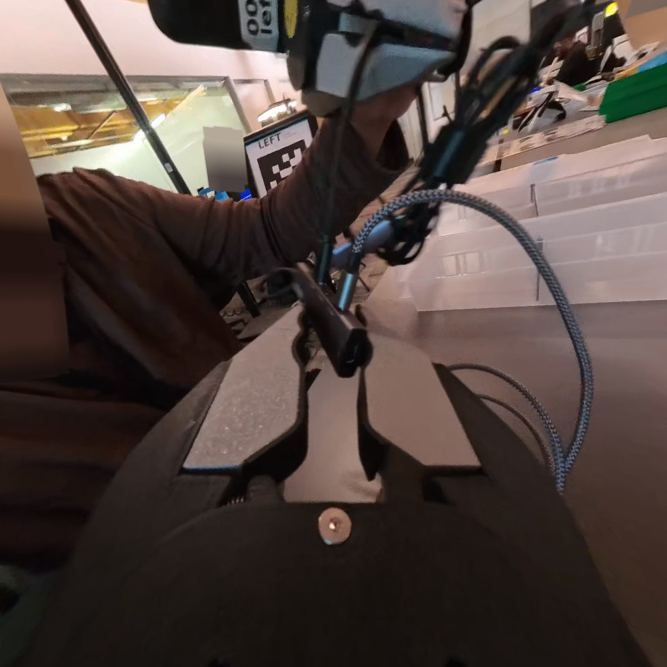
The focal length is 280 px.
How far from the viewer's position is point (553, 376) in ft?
0.76

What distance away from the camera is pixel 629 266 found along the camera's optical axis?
0.25 meters

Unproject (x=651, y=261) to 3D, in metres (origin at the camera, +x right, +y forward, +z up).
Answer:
(0.271, 0.238, 0.061)

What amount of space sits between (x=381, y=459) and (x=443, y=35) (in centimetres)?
14.8

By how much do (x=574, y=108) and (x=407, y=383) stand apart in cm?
177.4

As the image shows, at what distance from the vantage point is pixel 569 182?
0.38 meters

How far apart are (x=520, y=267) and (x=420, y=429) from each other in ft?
0.94

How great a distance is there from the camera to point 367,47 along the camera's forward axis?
124 millimetres

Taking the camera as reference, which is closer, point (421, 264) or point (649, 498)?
point (649, 498)

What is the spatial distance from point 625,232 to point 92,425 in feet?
1.71

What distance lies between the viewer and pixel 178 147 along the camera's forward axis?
3.90 metres

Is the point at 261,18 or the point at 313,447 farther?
the point at 313,447

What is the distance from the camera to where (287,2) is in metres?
0.18

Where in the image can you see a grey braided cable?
(556, 288)

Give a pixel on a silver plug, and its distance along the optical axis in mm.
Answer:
(346, 288), 116 mm

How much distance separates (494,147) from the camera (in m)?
1.18

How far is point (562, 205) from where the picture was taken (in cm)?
39.1

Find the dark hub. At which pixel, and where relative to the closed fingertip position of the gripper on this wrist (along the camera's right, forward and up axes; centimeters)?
(324, 306), offset (-0.3, -3.3, -0.3)

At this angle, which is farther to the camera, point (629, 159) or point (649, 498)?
point (629, 159)

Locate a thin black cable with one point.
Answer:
(324, 257)

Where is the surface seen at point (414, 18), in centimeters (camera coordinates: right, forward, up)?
(3.1, 10.6, 11.9)
